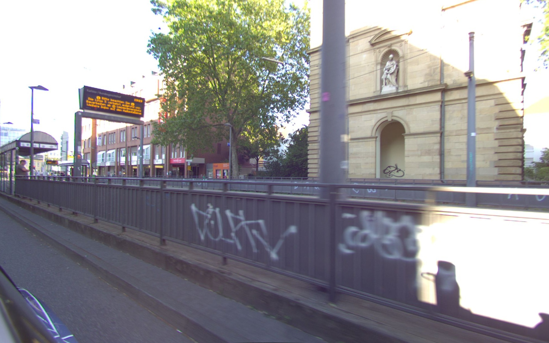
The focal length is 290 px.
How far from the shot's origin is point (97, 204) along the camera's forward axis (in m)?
5.89

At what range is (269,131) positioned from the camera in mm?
30802

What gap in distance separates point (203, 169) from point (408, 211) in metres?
35.4

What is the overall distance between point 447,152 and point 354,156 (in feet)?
17.6

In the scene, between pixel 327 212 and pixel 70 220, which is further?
pixel 327 212

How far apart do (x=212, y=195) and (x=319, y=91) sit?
15.2 meters

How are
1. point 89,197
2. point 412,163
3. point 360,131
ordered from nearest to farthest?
1. point 89,197
2. point 412,163
3. point 360,131

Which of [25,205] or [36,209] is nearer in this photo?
[36,209]

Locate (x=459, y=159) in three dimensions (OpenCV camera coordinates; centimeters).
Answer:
(1044, -60, 1574)

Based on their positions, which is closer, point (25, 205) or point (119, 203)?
point (119, 203)

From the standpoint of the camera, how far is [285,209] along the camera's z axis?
37.6 feet

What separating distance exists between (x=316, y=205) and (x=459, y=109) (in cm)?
1032

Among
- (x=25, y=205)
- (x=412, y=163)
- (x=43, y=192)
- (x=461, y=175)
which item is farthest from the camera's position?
(x=412, y=163)

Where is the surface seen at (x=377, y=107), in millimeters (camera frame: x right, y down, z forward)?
(6932, -3927, 18414)

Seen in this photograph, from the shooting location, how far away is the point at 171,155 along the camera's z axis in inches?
1693

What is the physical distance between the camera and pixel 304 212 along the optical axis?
10.7 m

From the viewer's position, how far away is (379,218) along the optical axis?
9.33 m

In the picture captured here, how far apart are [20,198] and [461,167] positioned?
21731mm

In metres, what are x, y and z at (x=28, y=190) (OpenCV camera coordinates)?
(-9.03, 0.72, 10.67)

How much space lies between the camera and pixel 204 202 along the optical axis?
14.5m

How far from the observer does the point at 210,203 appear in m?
13.8

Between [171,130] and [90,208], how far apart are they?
73.2 feet

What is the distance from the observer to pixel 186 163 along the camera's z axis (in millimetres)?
39520
